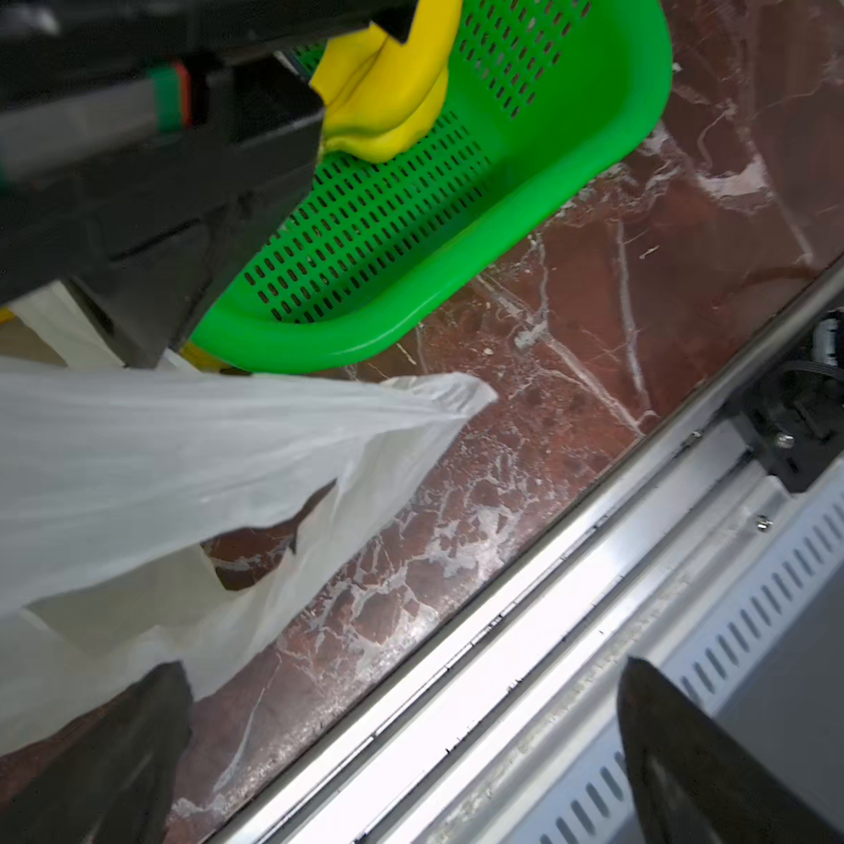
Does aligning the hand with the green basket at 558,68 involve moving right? yes
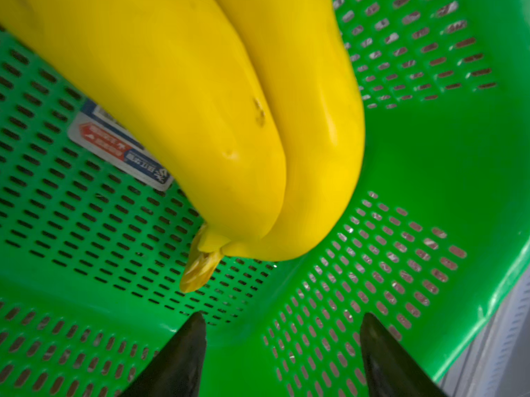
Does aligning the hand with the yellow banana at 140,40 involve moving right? no
